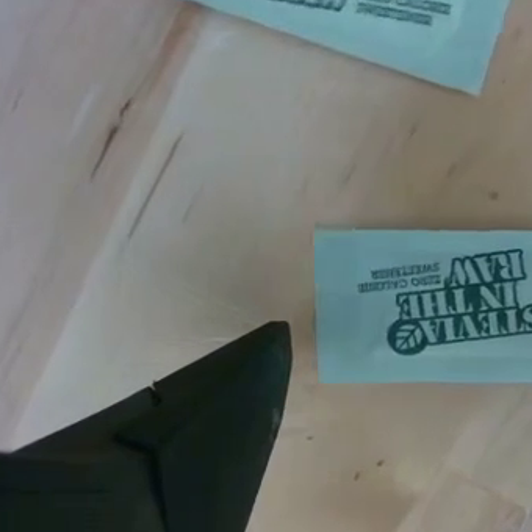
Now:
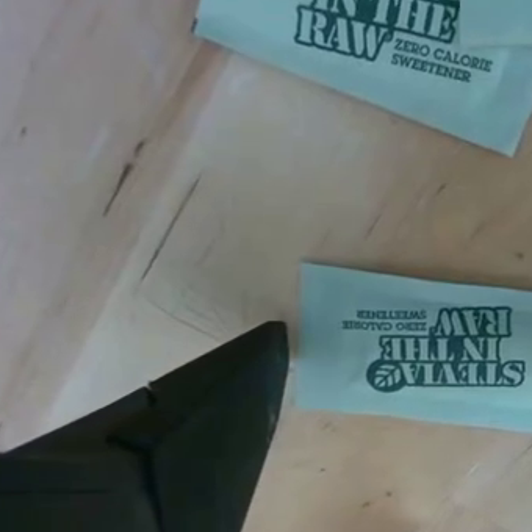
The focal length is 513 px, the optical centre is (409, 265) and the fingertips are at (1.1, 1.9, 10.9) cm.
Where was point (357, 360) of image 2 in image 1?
[377, 324]
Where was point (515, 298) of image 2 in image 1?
[525, 239]
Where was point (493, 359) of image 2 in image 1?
[512, 304]
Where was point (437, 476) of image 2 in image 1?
[430, 439]
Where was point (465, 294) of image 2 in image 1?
[476, 241]
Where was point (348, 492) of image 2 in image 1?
[338, 462]
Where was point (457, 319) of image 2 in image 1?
[470, 267]
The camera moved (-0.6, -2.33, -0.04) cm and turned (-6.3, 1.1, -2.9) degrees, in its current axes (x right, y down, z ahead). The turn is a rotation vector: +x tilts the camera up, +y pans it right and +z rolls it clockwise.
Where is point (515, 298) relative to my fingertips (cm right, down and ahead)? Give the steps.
Match in image 1: (525, 239)
Lens distortion: small
Without the rotation = (525, 239) rotated by (6.3, -1.1, 2.9) degrees = (519, 188)
Shift in y = 188 - 298 = -110 px
Pixels from centre = 188 - 265 = -77 px
Depth = (focal length × move down - pixels from centre × move ahead) / shift = (513 × (-2.33) - (-77) × (-0.04)) / (-110) = (-1195.29 - 3.08) / (-110) = -1198.37 / (-110) = 10.9 cm
Right of the camera = (x - centre x) × depth / focal length = (515 - 409) × 10.9 / 513 = 2.3 cm
Down from the camera = (y - centre y) × depth / focal length = (298 - 265) × 10.9 / 513 = 0.7 cm
From the fingertips = (right, down, depth) - fingertips = (2.3, 0.7, 10.9) - (1.1, 1.9, 10.9) = (1.2, -1.2, 0.0) cm
Would closing now pinch that exact spot? maybe
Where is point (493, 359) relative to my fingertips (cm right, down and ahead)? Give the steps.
Match in image 1: (512, 304)
Lens distortion: small
Without the rotation = (512, 304) rotated by (6.3, -1.1, 2.9) degrees = (501, 252)
Shift in y = 252 - 359 = -107 px
Pixels from centre = 252 - 265 = -13 px
Depth = (focal length × move down - pixels from centre × move ahead) / shift = (513 × (-2.33) - (-13) × (-0.04)) / (-107) = (-1195.29 - 0.52) / (-107) = -1195.81 / (-107) = 11.2 cm
Right of the camera = (x - centre x) × depth / focal length = (493 - 409) × 11.2 / 513 = 1.8 cm
Down from the camera = (y - centre y) × depth / focal length = (359 - 265) × 11.2 / 513 = 2.1 cm
From the fingertips = (right, down, depth) - fingertips = (1.8, 2.1, 11.2) - (1.1, 1.9, 10.9) = (0.7, 0.2, 0.3) cm
Would closing now pinch that exact spot? yes
